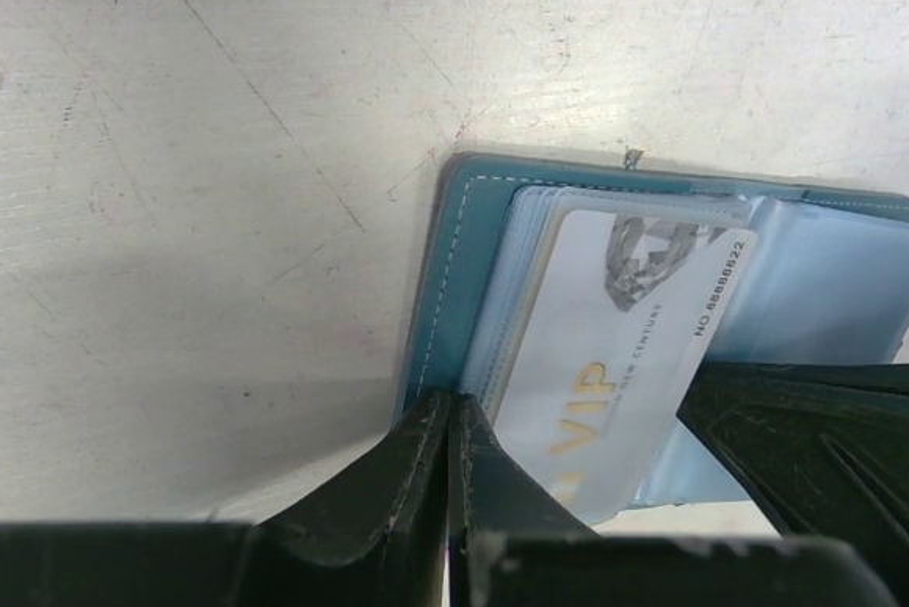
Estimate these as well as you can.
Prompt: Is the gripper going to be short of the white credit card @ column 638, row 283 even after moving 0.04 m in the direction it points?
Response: No.

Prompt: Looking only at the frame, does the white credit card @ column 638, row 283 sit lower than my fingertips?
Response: No.

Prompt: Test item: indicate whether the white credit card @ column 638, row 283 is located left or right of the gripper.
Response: The white credit card @ column 638, row 283? right.

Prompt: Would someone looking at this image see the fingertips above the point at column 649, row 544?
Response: Yes.

